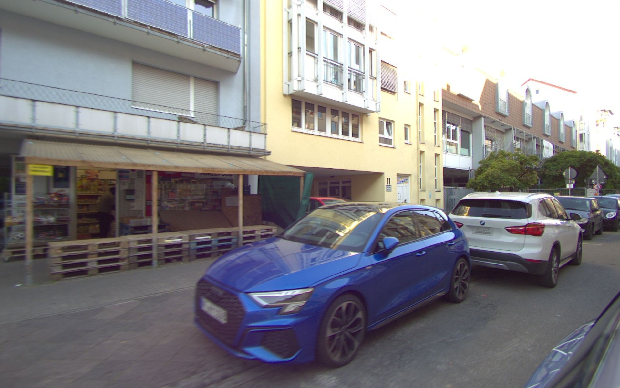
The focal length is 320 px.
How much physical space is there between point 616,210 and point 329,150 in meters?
12.9

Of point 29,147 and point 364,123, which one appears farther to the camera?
point 364,123

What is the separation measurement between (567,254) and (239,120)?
9.58 m

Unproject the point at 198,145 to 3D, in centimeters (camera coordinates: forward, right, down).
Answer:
(925, -310, -126)

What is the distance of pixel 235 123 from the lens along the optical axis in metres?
11.1

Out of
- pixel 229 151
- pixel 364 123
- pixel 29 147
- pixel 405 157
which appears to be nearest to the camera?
pixel 29 147

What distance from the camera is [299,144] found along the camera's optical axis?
509 inches

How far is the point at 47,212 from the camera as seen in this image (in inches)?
316

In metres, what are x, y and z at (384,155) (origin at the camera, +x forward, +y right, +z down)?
(16.68, 4.09, -1.73)

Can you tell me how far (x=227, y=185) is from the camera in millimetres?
10788

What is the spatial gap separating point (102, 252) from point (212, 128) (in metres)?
4.48

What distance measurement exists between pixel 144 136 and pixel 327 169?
8673 millimetres

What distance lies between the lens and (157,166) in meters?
6.65

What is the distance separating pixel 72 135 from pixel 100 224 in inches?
138

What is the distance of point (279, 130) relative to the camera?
1236 centimetres

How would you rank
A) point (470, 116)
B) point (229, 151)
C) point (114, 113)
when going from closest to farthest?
point (114, 113) < point (229, 151) < point (470, 116)

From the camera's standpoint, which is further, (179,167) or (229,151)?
(229,151)

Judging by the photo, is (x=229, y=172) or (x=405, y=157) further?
(x=405, y=157)

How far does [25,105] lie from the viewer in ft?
22.4

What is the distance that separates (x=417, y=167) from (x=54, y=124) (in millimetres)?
16796

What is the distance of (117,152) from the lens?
727 cm

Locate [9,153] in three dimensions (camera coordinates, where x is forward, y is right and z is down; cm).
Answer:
(671, -621, -74)

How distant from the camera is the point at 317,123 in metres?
13.8
